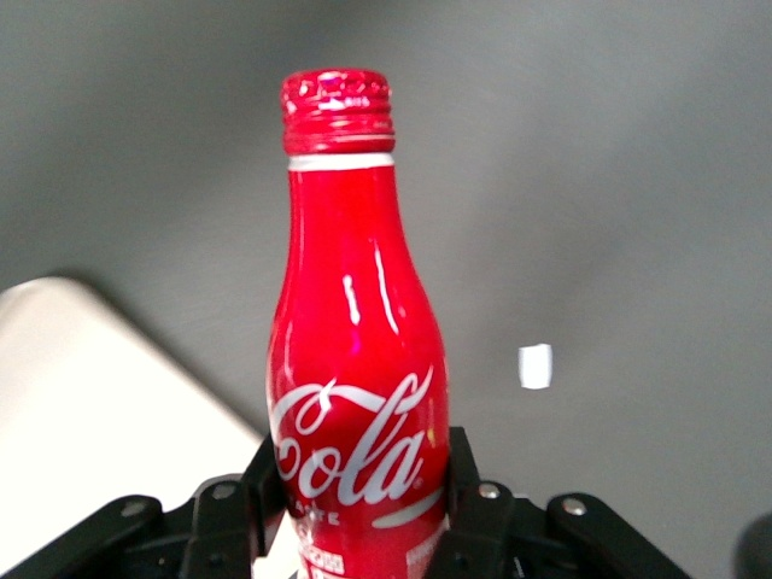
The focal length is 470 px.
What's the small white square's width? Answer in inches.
0.8
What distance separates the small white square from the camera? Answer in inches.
11.8
